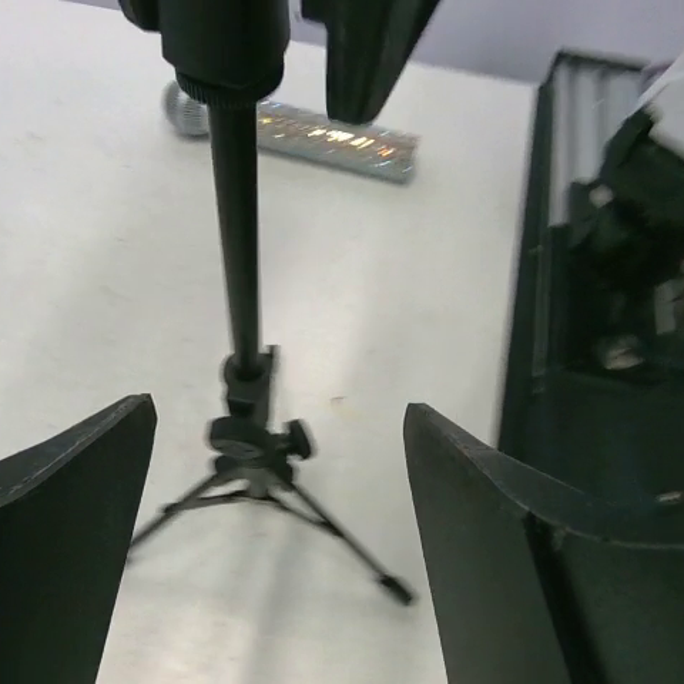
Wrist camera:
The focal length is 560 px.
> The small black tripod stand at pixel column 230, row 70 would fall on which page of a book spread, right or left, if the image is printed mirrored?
Right.
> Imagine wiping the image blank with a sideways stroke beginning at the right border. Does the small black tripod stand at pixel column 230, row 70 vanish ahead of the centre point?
No.
